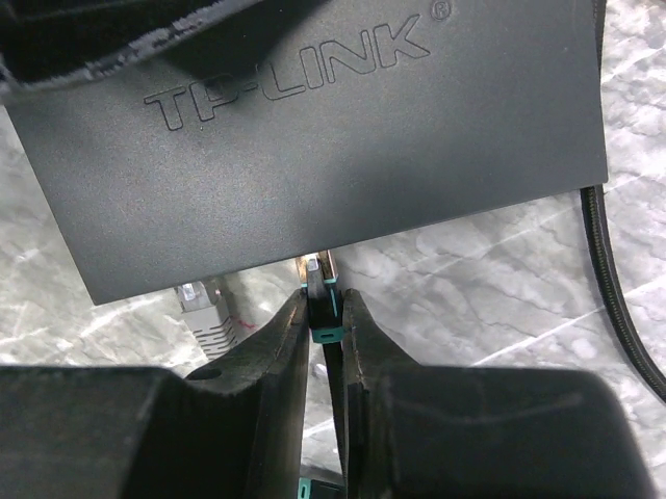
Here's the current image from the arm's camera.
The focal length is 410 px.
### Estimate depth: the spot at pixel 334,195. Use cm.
Around 11.7 cm.

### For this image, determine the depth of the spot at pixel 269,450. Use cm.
Roughly 6.6 cm.

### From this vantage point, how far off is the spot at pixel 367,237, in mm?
121 mm from the camera.

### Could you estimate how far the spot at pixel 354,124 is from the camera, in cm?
Approximately 11.0 cm.

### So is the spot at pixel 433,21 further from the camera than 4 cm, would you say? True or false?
True.

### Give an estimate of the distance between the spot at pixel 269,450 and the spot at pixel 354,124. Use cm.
That's roughly 8.1 cm.

